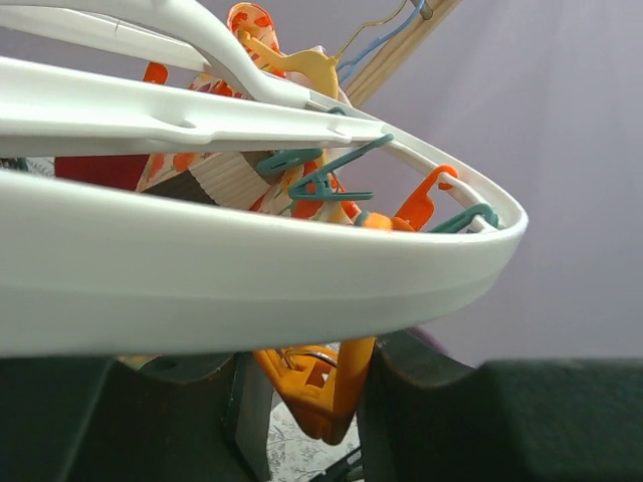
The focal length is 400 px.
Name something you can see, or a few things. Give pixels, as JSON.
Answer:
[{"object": "tan-and-brown sock", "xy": [216, 183]}, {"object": "orange clip", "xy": [327, 386]}]

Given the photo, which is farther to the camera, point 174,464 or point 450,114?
point 450,114

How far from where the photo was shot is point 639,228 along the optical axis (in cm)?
66.2

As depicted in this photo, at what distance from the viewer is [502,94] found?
2.668 ft

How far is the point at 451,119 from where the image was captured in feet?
2.887

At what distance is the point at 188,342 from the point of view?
63 millimetres

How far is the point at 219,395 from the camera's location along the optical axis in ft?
0.157

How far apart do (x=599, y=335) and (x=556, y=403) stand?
0.837 meters

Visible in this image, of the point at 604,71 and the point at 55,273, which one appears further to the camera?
the point at 604,71

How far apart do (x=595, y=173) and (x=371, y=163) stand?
477mm

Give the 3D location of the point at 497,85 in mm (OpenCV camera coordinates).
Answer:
(387, -334, 820)

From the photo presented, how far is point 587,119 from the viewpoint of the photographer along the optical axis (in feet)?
2.354

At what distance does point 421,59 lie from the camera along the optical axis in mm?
933

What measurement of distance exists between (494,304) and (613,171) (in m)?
0.321

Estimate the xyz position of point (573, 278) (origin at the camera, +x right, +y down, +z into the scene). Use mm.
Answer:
(480, 63, 720)

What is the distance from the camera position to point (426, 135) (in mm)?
916

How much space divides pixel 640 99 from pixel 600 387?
34.52 inches

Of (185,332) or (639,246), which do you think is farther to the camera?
(639,246)
